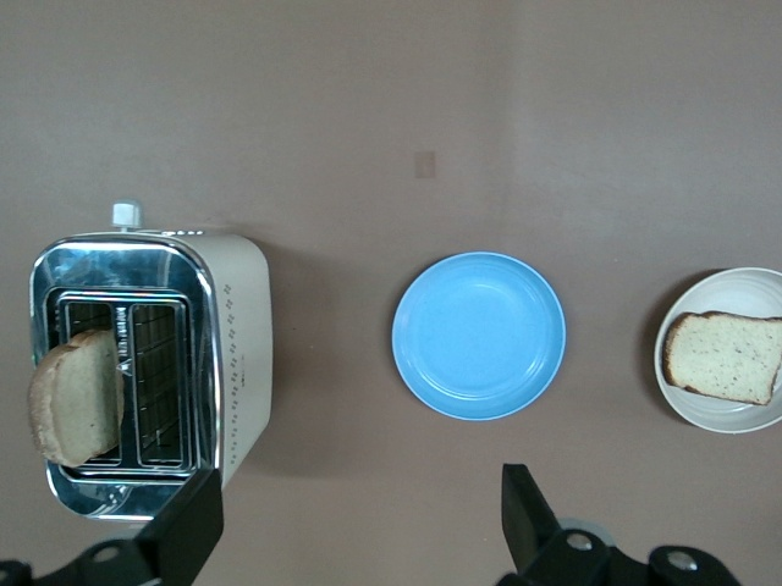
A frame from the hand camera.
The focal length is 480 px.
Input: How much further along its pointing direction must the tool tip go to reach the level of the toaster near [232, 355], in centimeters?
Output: 25.0 cm
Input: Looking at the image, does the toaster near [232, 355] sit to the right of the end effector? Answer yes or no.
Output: No
